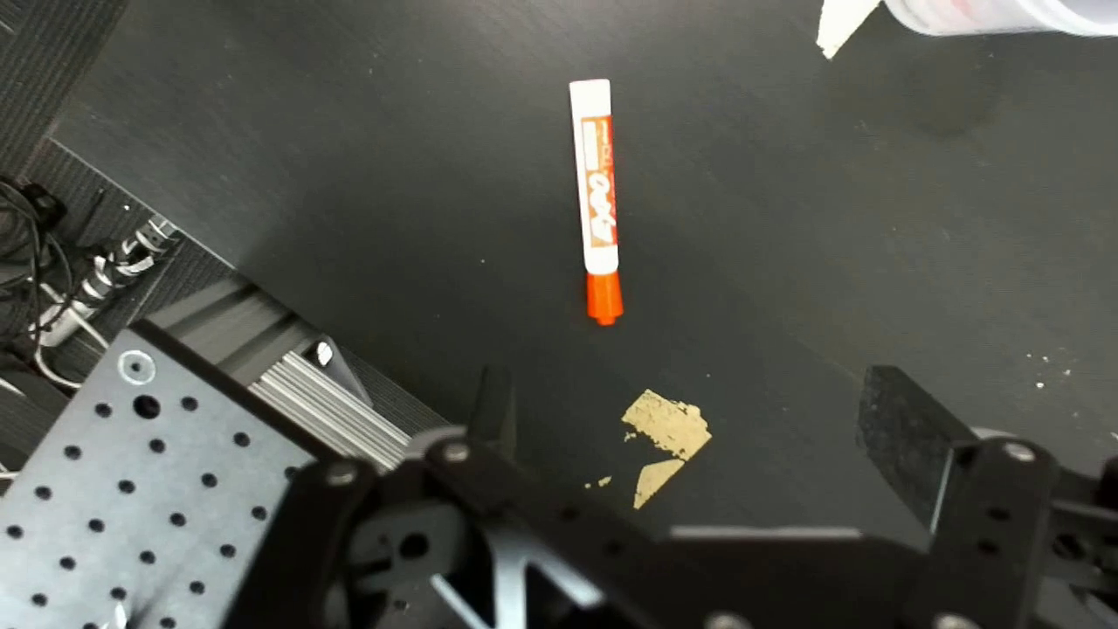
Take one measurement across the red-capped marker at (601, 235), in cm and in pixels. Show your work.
Actual size: about 12.7 cm
Edges: (589, 79), (609, 325)
Apparent size = sqrt((609 - 589)^2 + (325 - 79)^2) = 247 px
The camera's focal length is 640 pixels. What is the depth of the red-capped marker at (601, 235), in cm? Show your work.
Depth = focal length * actual size / apparent size = 640 * 12.7 / 247 = 32.9 cm
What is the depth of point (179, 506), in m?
0.275
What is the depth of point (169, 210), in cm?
32.6
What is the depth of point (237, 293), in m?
0.320
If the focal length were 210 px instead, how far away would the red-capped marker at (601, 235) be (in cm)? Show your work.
Depth = focal length * actual size / apparent size = 210 * 12.7 / 247 = 10.8 cm
